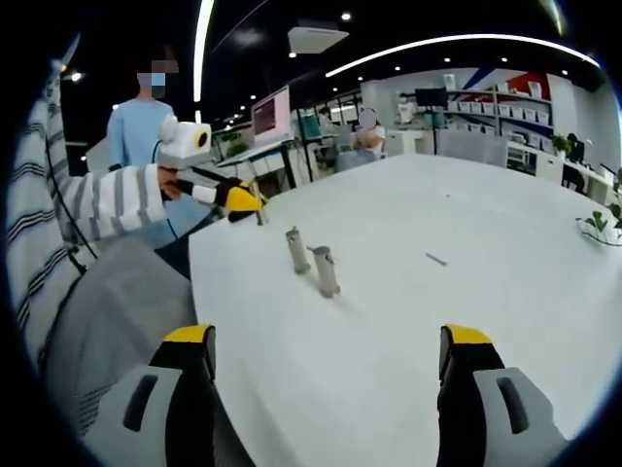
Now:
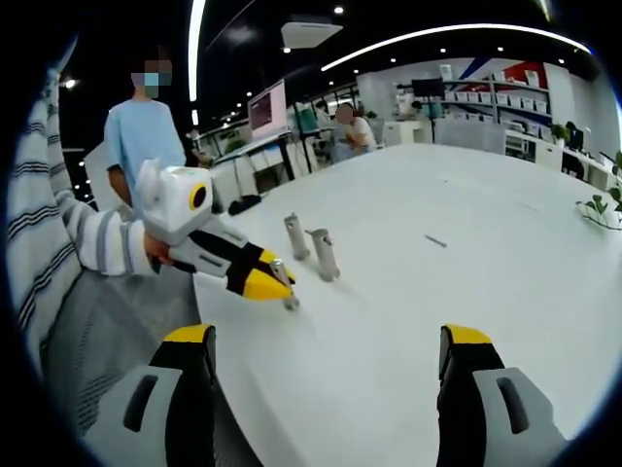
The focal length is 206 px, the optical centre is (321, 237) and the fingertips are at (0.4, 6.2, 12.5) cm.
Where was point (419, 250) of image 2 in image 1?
[418, 267]
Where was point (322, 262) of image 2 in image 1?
[322, 278]
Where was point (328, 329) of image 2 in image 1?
[328, 343]
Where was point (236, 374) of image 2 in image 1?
[234, 375]
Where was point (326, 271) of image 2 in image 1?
[326, 288]
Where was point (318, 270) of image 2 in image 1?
[318, 286]
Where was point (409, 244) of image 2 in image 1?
[409, 261]
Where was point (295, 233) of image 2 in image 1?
[297, 248]
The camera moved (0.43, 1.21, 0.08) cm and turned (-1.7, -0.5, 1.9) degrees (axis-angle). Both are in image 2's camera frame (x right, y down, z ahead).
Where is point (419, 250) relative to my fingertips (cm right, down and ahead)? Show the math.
In image 1: (418, 267)
Lens distortion: small
Corrected for the turn = (418, 267) rotated by (1.7, 0.5, -1.9) degrees = (421, 258)
Disparity in y = 258 - 250 = 8 px, too small to triangulate
Depth by eye ~ 26.3 cm
Right of the camera ~ 13.5 cm
Down from the camera ~ 1.8 cm
Offset = (right, down, depth) - fingertips = (13.5, 1.8, 26.3) - (0.4, 6.2, 12.5) = (13.1, -4.4, 13.8) cm
Between the fingers? no
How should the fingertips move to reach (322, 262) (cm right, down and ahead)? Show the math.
In image 1: (322, 278)
Lens distortion: small
Corrected for the turn = (322, 278) rotated by (1.7, 0.5, -1.9) degrees = (325, 272)
Disparity in y = 272 - 262 = 10 px
Pixels from centre = 272 - 237 = 35 px
Depth = (focal length * move down - pixels from centre * move ahead) / disparity = (206 * 1.21 - 35 * 0.08) / 10 = (249.26 - 2.8) / 10 = 246.46 / 10 = 24.6 cm
Right of the camera = (x - centre x) * depth / focal length = (322 - 321) * 24.6 / 206 = 0.1 cm
Down from the camera = (y - centre y) * depth / focal length = (262 - 237) * 24.6 / 206 = 3.0 cm
Offset = (right, down, depth) - fingertips = (0.1, 3.0, 24.6) - (0.4, 6.2, 12.5) = (-0.3, -3.2, 12.1) cm
Between the fingers? no
